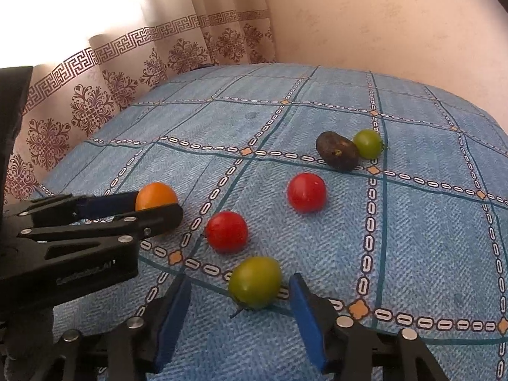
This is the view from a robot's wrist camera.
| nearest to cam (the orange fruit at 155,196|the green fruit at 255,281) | the green fruit |
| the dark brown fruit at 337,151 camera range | 6.5 in |
